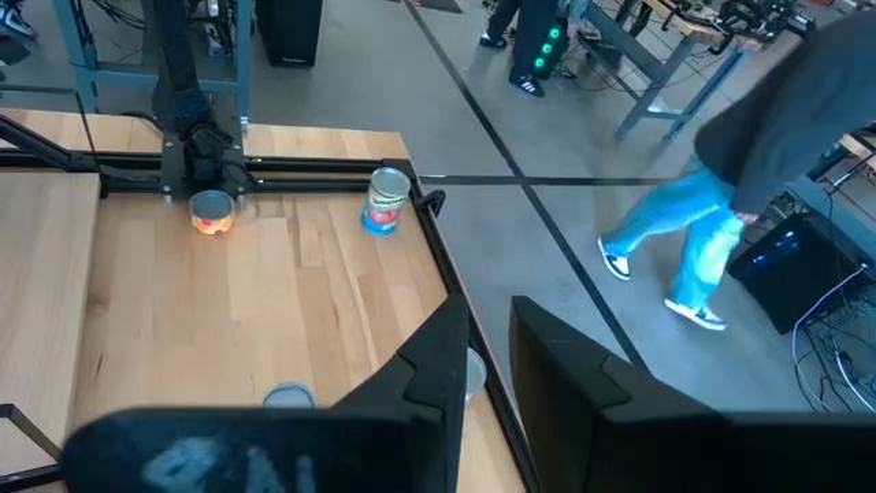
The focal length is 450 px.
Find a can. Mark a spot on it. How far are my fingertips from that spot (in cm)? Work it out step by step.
Where the fingertips would meet: pixel (480, 319), depth: about 10.9 cm
Can: pixel (390, 184), depth: about 75.1 cm
Forward = object depth - fingertip depth = 75.1 - 10.9 = 64.2 cm
Right of the fingertips: about -8.9 cm
Down from the fingertips: about -11.9 cm
Distance = sqrt(forward^2 + right^2 + down^2) = sqrt(64.2^2 + (-8.9)^2 + (-11.9)^2) = 65.9 cm
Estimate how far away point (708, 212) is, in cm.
185.4
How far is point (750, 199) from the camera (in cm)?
155.5
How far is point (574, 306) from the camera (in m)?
2.052
